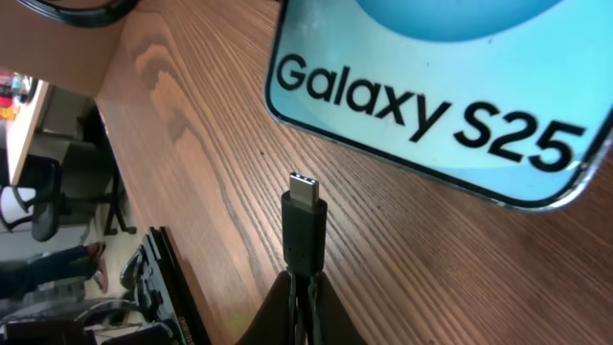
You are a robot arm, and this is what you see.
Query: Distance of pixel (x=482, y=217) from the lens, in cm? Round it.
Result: 17
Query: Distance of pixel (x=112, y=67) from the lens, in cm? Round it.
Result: 56
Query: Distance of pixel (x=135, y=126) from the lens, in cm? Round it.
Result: 48
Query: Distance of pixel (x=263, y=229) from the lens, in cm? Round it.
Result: 28
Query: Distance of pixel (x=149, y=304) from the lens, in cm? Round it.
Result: 33
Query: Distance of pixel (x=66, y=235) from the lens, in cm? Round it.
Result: 217
